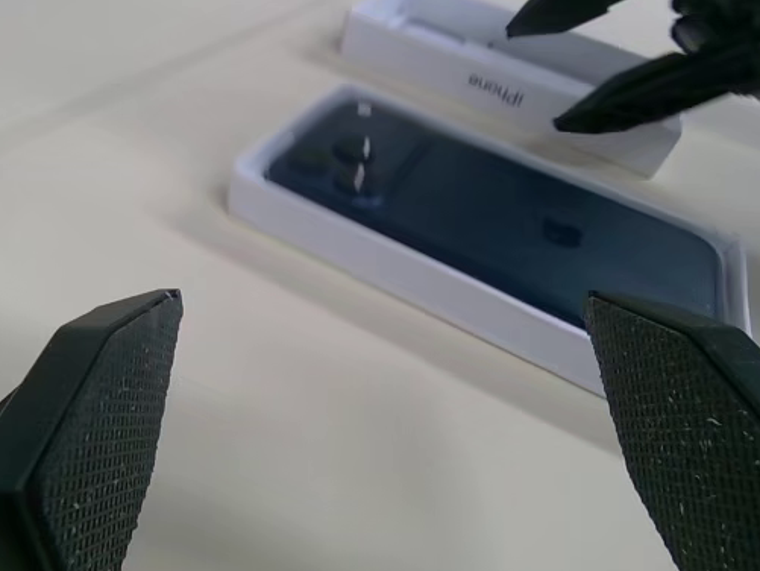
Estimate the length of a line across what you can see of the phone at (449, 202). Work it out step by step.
Actual span ~ 15.5 cm
Opposite edges: (297, 139), (721, 315)
Span in pixels = sqrt((721 - 297)**2 + (315 - 139)**2) = 459 px
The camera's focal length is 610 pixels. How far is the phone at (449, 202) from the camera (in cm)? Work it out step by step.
Distance from the camera = focal length * actual span / span in pixels = 610 * 15.5 / 459 = 20.6 cm
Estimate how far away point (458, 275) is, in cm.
18.3
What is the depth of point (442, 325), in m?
0.193
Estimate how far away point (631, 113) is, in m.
0.265
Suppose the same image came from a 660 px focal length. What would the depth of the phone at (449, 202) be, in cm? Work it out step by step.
Distance from the camera = focal length * actual span / span in pixels = 660 * 15.5 / 459 = 22.3 cm
